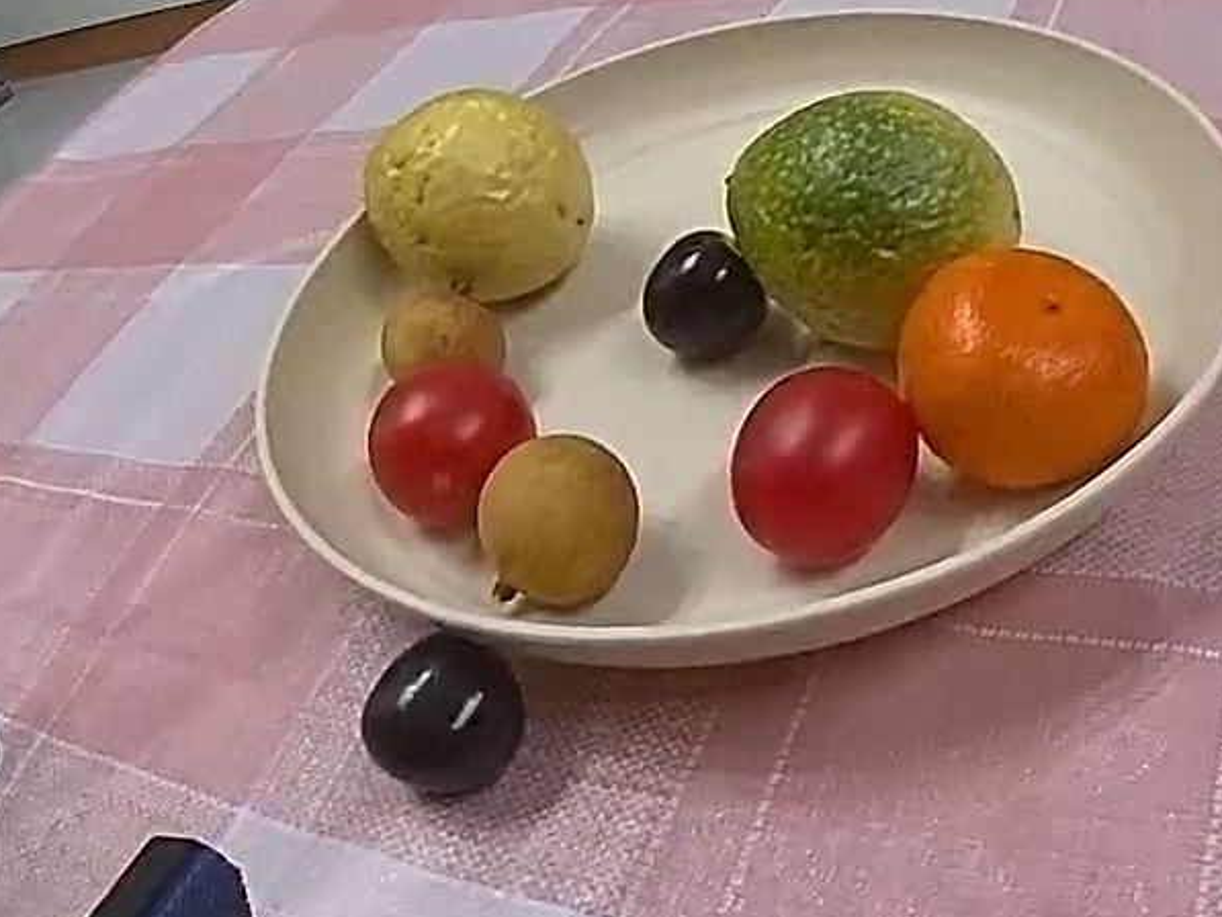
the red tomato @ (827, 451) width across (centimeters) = 3
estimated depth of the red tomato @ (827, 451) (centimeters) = 19
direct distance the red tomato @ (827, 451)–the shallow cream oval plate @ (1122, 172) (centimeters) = 11
